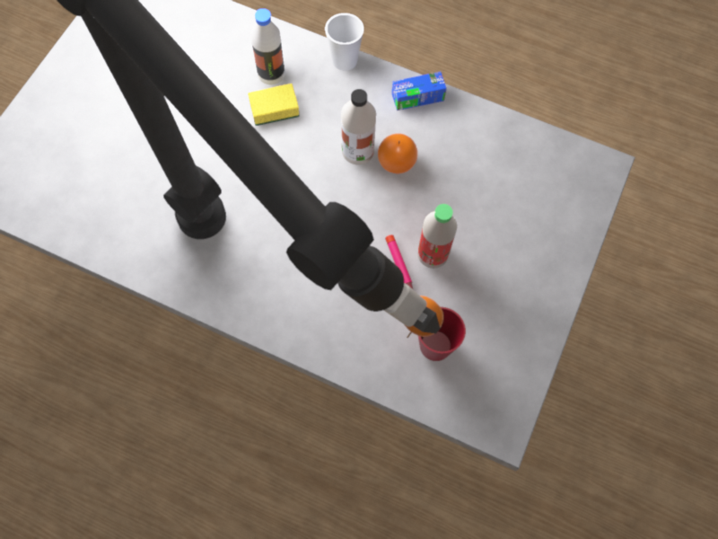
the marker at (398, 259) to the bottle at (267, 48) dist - 0.5 metres
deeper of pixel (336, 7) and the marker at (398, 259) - pixel (336, 7)
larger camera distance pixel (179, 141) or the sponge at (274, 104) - the sponge at (274, 104)
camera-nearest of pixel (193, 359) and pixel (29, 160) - pixel (29, 160)
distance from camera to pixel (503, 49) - 2.6 metres
